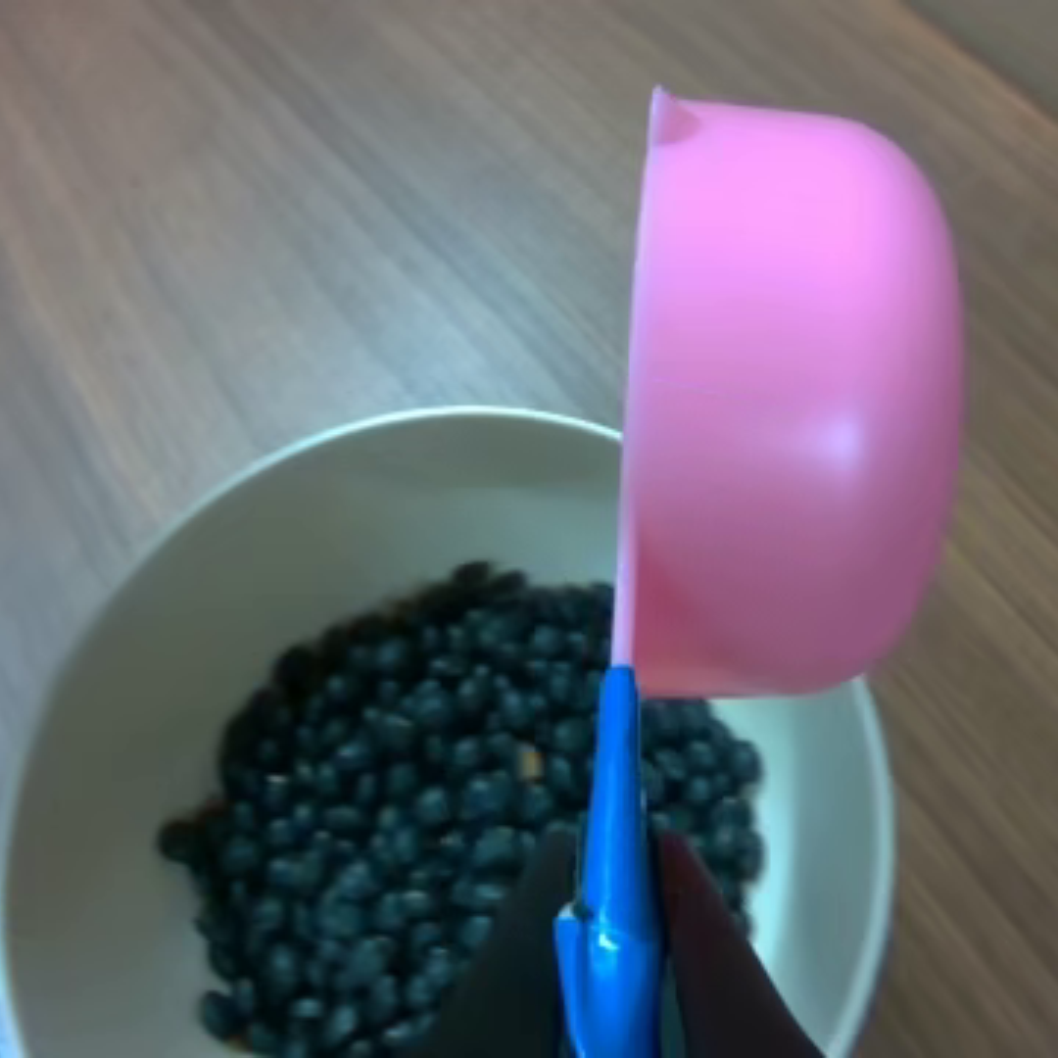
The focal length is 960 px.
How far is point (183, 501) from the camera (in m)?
0.32
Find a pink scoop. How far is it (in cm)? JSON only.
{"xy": [794, 339], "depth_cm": 10.2}
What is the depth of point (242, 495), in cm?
21.0
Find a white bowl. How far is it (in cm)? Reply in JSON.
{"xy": [424, 489], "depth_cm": 23.0}
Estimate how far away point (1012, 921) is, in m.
0.26
